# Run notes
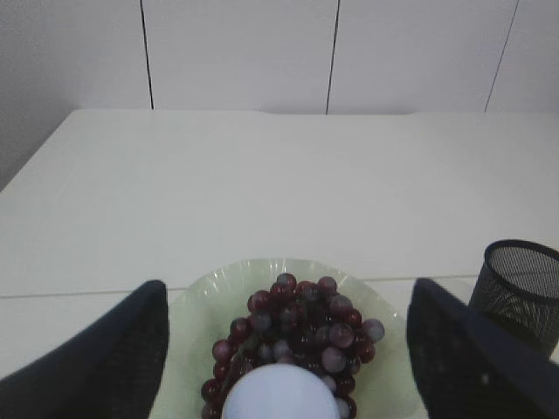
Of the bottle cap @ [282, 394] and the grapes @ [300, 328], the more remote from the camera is the grapes.
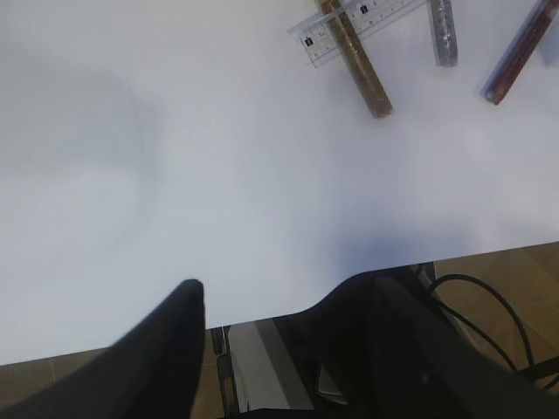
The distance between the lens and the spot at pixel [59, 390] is seven centimetres.
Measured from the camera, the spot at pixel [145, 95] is thirty-one centimetres away.
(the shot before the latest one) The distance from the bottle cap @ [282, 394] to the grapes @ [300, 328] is twenty-one centimetres.
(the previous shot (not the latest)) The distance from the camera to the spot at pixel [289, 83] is ninety-seven centimetres.
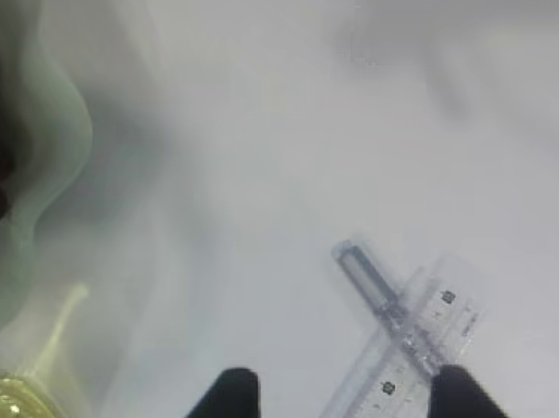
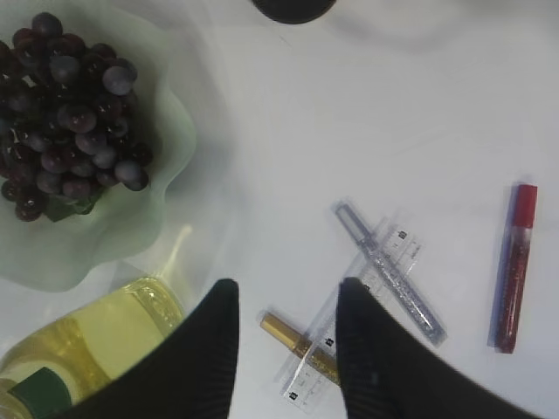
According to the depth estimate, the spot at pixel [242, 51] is thirty-five centimetres from the camera.
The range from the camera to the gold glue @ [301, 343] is thirty-four centimetres.
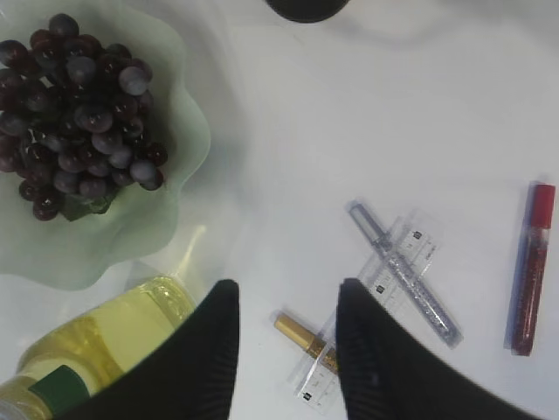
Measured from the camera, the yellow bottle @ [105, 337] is twenty-four centimetres away.
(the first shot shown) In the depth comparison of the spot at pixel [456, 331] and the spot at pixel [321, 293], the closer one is the spot at pixel [456, 331].
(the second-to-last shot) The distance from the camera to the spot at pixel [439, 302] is thirty-four centimetres.
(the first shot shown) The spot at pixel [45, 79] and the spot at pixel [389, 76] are seventy-four centimetres apart.
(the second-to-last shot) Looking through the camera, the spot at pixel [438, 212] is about thirty-four centimetres away.
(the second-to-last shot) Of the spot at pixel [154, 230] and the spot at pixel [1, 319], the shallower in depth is the spot at pixel [154, 230].
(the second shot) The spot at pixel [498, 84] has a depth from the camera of thirty-six centimetres.
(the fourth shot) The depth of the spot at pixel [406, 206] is thirty-four centimetres.
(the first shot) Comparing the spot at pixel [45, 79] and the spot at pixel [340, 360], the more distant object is the spot at pixel [45, 79].
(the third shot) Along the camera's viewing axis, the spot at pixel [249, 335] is thirty-five centimetres out.
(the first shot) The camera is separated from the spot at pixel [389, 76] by ninety-eight centimetres.
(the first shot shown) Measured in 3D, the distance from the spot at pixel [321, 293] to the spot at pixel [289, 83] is sixty-eight centimetres.
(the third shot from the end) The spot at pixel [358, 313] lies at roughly thirty-four centimetres from the camera.
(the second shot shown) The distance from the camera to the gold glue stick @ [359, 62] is thirty-three centimetres.
